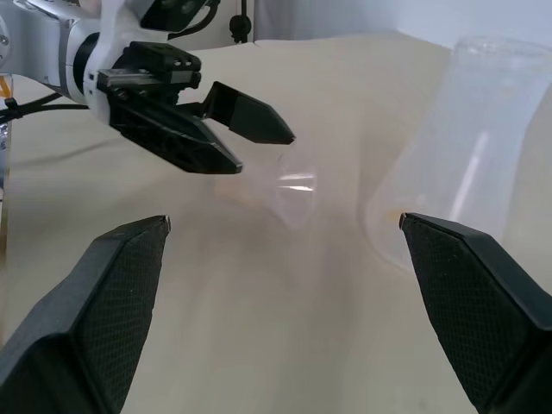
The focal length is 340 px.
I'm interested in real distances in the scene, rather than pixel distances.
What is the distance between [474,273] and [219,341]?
14.0cm

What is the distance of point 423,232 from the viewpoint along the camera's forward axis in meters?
0.089

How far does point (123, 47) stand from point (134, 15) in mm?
19

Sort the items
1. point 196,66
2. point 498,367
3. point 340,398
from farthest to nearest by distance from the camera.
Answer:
point 196,66 > point 340,398 > point 498,367

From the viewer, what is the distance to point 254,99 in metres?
0.233

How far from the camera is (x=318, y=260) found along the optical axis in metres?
0.223

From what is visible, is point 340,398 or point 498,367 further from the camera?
point 340,398

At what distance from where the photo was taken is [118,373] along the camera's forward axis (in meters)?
0.067

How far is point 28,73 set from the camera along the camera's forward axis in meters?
0.227

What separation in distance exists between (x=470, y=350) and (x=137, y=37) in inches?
8.74

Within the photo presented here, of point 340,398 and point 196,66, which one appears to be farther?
point 196,66

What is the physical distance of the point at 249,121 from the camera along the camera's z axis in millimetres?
235

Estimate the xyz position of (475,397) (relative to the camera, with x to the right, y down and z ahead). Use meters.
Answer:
(0.041, 0.038, 0.068)

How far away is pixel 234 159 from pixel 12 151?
27.9 cm

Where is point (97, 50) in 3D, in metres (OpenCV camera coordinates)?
(-0.100, -0.090, 0.194)

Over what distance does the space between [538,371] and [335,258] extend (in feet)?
0.554

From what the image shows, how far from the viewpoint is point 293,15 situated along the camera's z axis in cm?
93.8

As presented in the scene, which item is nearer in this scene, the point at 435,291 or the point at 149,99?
the point at 435,291

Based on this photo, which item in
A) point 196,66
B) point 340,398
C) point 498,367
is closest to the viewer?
point 498,367

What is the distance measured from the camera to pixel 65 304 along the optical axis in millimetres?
58

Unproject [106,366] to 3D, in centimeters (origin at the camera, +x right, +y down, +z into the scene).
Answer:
(-3.1, 3.0, 6.3)

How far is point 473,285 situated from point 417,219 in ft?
0.091

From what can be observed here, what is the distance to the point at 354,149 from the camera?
321 millimetres
